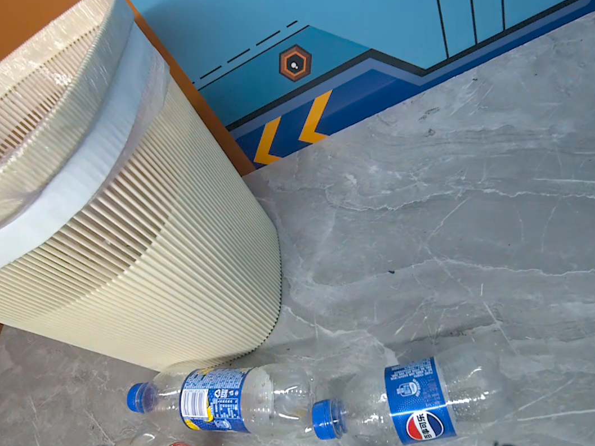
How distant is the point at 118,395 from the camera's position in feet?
1.634

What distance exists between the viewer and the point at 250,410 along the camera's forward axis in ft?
1.083

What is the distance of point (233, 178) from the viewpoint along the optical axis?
0.422m

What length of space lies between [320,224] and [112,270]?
0.891 feet

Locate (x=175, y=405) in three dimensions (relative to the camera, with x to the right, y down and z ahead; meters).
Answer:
(-0.122, 0.172, 0.371)

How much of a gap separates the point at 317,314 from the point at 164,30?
37.1 cm

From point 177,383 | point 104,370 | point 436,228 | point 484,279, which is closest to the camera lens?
point 484,279

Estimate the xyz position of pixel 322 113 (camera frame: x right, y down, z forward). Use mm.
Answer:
(37, -152, 579)

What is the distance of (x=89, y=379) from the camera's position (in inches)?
21.19

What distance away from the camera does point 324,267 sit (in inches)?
17.88

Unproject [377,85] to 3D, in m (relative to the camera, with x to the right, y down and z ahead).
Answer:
(0.114, -0.182, 0.553)

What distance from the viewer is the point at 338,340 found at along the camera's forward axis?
0.394 meters

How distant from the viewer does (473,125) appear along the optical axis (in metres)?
0.467

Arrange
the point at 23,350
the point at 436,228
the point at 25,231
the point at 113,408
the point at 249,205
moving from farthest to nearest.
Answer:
the point at 23,350 → the point at 113,408 → the point at 249,205 → the point at 436,228 → the point at 25,231

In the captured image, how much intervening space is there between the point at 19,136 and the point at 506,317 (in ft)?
1.750

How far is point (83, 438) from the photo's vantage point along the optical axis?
48.6 cm

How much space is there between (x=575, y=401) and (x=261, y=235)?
1.075 feet

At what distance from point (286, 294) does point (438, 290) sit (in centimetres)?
17.6

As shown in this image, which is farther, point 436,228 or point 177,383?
point 436,228

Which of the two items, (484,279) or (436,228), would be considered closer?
(484,279)

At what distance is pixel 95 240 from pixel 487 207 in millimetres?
367

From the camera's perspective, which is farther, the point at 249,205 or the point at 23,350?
the point at 23,350

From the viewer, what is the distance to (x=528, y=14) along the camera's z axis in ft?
1.633
